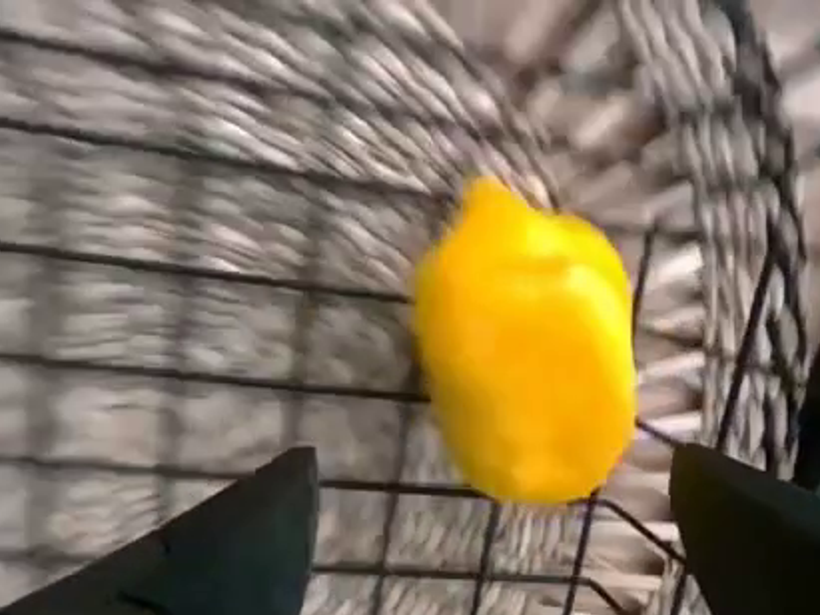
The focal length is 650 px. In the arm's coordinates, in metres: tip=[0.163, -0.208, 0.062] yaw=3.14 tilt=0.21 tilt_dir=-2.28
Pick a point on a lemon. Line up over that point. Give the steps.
Lemon: pixel (529, 368)
Spot straight below the gripper: (480, 428)
Error right in the picture ≈ 0.009 m
Error up in the picture ≈ 0.013 m
Picture right, in the arm's axes = (cos(yaw), sin(yaw)) = (cos(3.14), sin(3.14)) = (-1.000, 0.002)
Picture up, in the arm's axes = (-sin(yaw), cos(yaw)) = (-0.002, -1.000)
Move = error right * picture right + error up * picture up = 0.009 * (-1.000, 0.002) + 0.013 * (-0.002, -1.000) = (-0.009, -0.013) m
New position = tip + move = (0.163, -0.208) + (-0.009, -0.013) = (0.154, -0.221) m
Distance to move = sqrt((-0.009)^2 + (-0.013)^2) = 0.016 m
Lined up already (within 0.02 m)? 0.016 < 0.02, so yes
